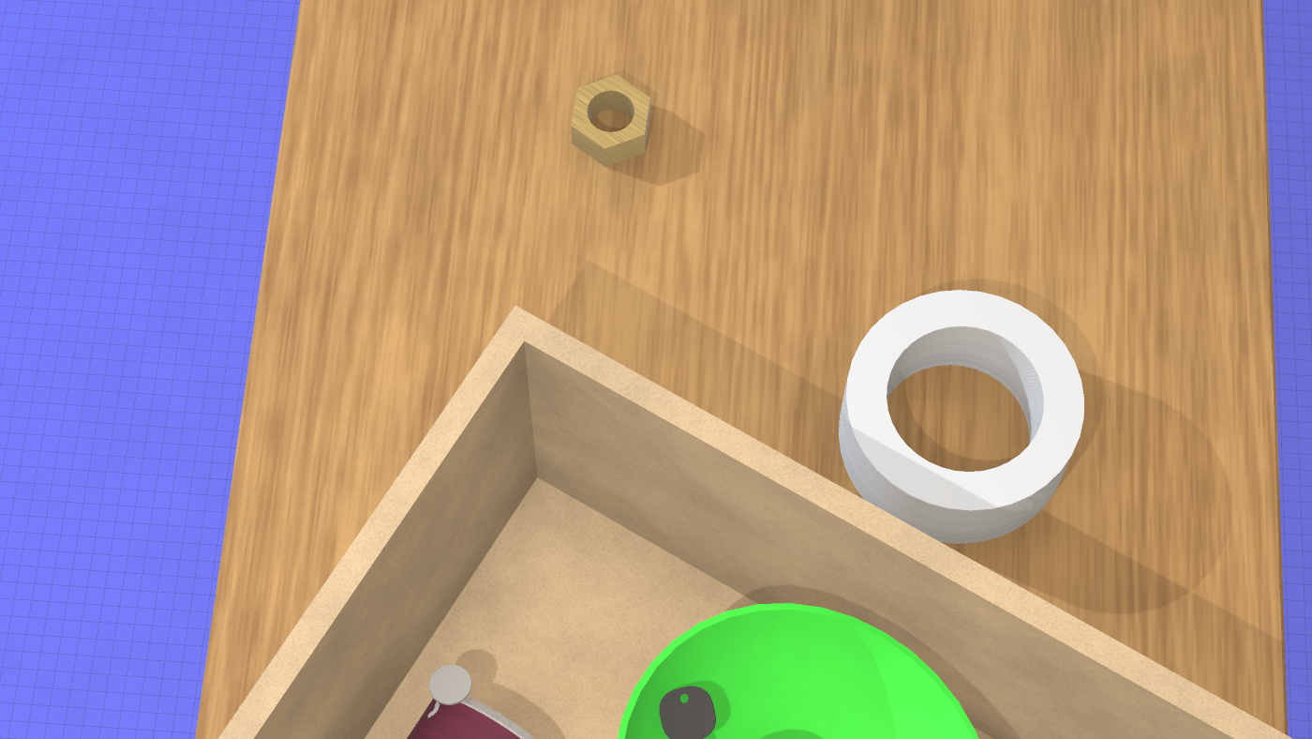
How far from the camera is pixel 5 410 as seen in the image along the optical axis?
214.0cm

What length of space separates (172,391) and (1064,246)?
42.06 inches

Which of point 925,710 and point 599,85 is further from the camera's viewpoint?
point 599,85

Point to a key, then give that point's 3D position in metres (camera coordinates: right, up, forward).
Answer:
[687, 714], at (0.013, -0.147, 1.062)

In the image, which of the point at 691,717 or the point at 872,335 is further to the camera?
the point at 872,335

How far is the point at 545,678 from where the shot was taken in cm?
119.1

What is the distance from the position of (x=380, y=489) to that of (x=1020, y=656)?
0.341 m

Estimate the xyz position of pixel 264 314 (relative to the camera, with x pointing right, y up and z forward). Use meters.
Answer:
(-0.199, 0.028, 1.268)

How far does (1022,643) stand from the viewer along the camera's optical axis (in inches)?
41.48

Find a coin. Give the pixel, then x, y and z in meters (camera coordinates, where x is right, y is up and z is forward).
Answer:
[450,685], at (-0.093, -0.142, 1.125)

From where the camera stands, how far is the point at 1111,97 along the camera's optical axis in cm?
132.2

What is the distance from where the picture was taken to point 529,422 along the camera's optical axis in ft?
3.803

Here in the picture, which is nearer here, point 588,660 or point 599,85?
point 588,660

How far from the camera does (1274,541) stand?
4.019 ft

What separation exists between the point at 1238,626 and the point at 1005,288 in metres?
0.208

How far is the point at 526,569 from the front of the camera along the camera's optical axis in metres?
1.212

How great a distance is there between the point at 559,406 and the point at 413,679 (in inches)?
6.45

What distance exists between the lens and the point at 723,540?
115.6 centimetres

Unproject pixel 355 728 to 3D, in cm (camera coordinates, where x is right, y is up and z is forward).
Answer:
(-13.9, -16.6, 115.3)
